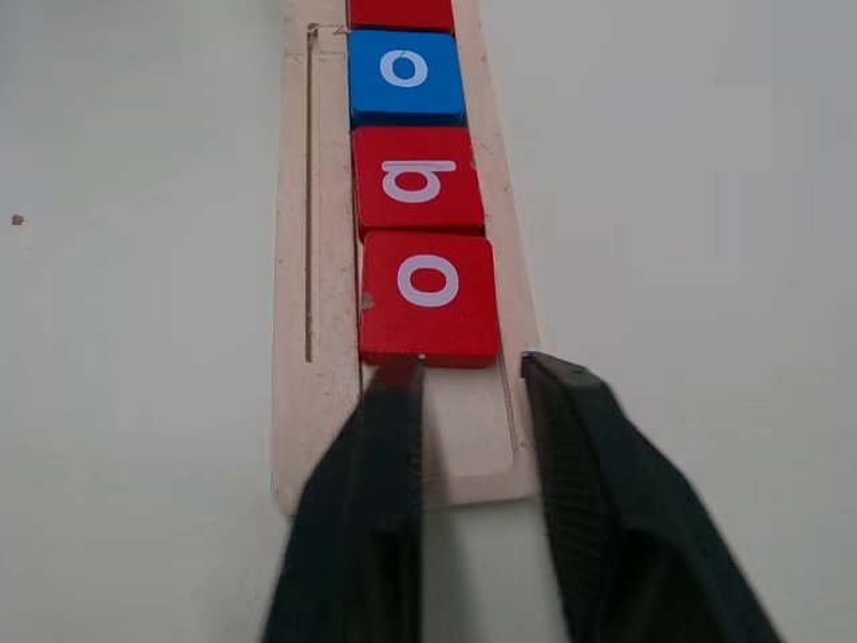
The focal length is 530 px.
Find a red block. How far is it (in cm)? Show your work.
Location: (430, 302)
Edge pixels: (361, 296), (495, 302)
Size in pixels = √((495 - 361)² + (302 - 296)²) = 134 px
Physical size ≈ 3.1 cm
Depth = focal length · physical size / size in pixels = 530 · 3.1 / 134 = 12.3 cm
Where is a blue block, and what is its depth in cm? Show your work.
Location: (406, 73)
Edge pixels: (349, 78), (459, 75)
Size in pixels = √((459 - 349)² + (78 - 75)²) = 110 px
Physical size ≈ 3.2 cm
Depth = focal length · physical size / size in pixels = 530 · 3.2 / 110 = 15.4 cm
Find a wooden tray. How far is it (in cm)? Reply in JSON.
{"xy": [477, 414], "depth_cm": 11.4}
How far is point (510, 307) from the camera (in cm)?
13.3
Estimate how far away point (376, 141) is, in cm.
14.1
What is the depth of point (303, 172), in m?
0.141
